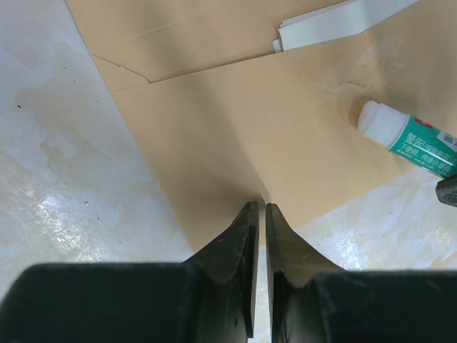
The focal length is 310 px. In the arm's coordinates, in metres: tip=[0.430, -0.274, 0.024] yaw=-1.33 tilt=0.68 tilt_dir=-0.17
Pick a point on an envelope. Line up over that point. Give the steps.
Envelope: at (247, 136)
Going straight down, the gripper lands at: (256, 207)
Offset right in the picture ≈ -0.005 m
Offset up in the picture ≈ 0.036 m
Picture right, in the arm's axes = (cos(yaw), sin(yaw)) = (cos(-1.33), sin(-1.33)) = (0.238, -0.971)
Picture up, in the arm's axes = (-sin(yaw), cos(yaw)) = (0.971, 0.238)
Move = offset right × picture right + offset up × picture up = -0.005 × (0.238, -0.971) + 0.036 × (0.971, 0.238) = (0.034, 0.013) m
Target = tip + move = (0.430, -0.274) + (0.034, 0.013) = (0.464, -0.261) m
Length of the move = √(0.034² + 0.013²) = 0.036 m
Lined up before the move (within 0.02 m)? 0.036 ≥ 0.02, so no
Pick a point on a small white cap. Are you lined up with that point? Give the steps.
Small white cap: at (382, 121)
Going straight down, the gripper lands at: (256, 207)
Offset right in the picture ≈ 0.055 m
Offset up in the picture ≈ 0.043 m
Picture right, in the arm's axes = (cos(yaw), sin(yaw)) = (cos(-1.33), sin(-1.33)) = (0.238, -0.971)
Picture up, in the arm's axes = (-sin(yaw), cos(yaw)) = (0.971, 0.238)
Move = offset right × picture right + offset up × picture up = 0.055 × (0.238, -0.971) + 0.043 × (0.971, 0.238) = (0.055, -0.043) m
Target = tip + move = (0.430, -0.274) + (0.055, -0.043) = (0.485, -0.317) m
Length of the move = √(0.055² + (-0.043)²) = 0.070 m
Lined up (within 0.02 m)? 0.070 ≥ 0.02, so no
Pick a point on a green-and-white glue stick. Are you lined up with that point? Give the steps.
Green-and-white glue stick: at (409, 137)
Going straight down, the gripper lands at: (256, 207)
Offset right in the picture ≈ 0.065 m
Offset up in the picture ≈ 0.037 m
Picture right, in the arm's axes = (cos(yaw), sin(yaw)) = (cos(-1.33), sin(-1.33)) = (0.238, -0.971)
Picture up, in the arm's axes = (-sin(yaw), cos(yaw)) = (0.971, 0.238)
Move = offset right × picture right + offset up × picture up = 0.065 × (0.238, -0.971) + 0.037 × (0.971, 0.238) = (0.051, -0.054) m
Target = tip + move = (0.430, -0.274) + (0.051, -0.054) = (0.481, -0.328) m
Length of the move = √(0.051² + (-0.054)²) = 0.074 m
Lined up (within 0.02 m)? 0.074 ≥ 0.02, so no
